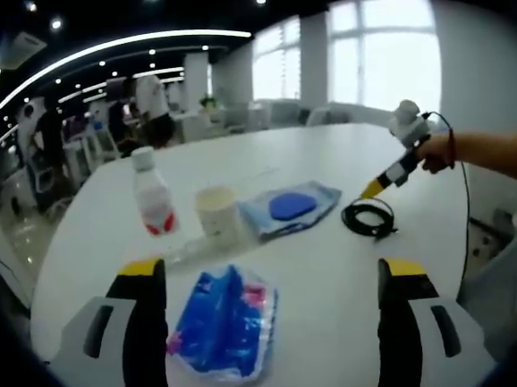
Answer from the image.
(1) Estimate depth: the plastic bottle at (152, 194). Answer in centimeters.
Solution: It's roughly 20.4 centimeters from the lens.
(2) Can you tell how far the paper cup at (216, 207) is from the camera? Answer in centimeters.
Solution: 26.4 centimeters, roughly.
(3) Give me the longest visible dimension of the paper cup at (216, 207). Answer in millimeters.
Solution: Probably 100 millimeters.
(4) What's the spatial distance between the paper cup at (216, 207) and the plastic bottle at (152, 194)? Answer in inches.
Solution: My estimate is 3.7 inches.
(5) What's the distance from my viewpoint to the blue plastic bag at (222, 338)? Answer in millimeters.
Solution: It's about 129 millimeters away.
